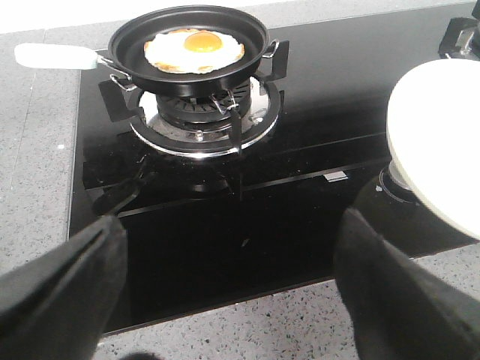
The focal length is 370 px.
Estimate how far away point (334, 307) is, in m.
0.275
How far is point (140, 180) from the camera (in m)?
0.362
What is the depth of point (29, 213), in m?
0.339
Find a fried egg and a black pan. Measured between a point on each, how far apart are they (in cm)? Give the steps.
Fried egg: at (184, 50), depth ~ 39.5 cm
Black pan: at (235, 22), depth ~ 42.5 cm
Gap in the image plane ~ 6.9 cm
Depth gap = 42.5 - 39.5 = 3.0 cm
Distance = sqrt(gap in the image plane**2 + depth gap**2) = sqrt(6.9**2 + 3.0**2) = 7.5 cm
